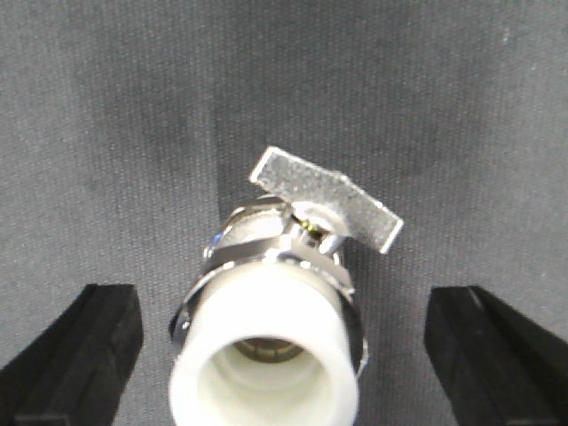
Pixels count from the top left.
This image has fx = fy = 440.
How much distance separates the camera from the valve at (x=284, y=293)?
Around 0.096 m.

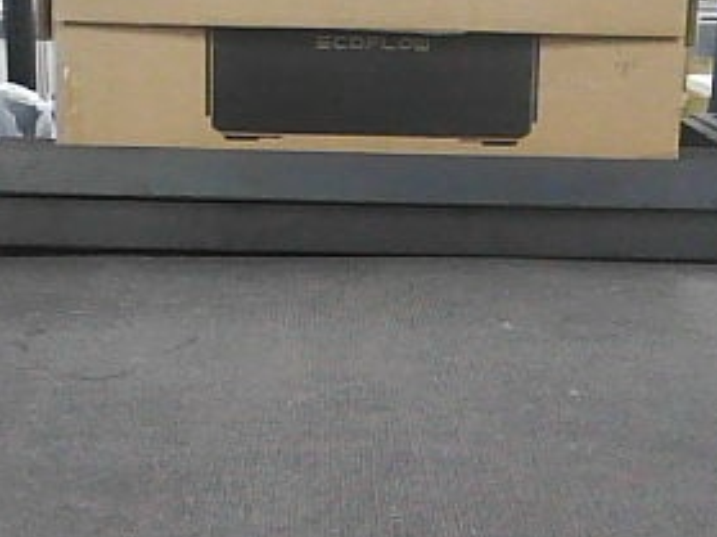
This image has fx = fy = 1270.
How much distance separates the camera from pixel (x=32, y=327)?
Around 0.771 m.

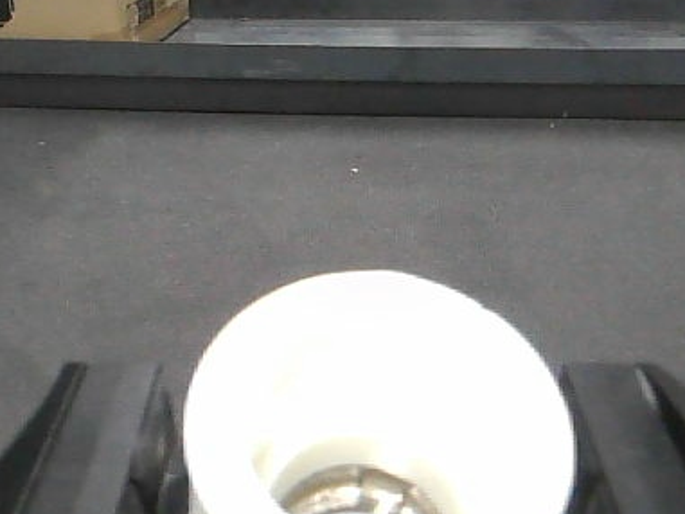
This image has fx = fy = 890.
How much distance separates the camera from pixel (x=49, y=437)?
Around 0.094 m.

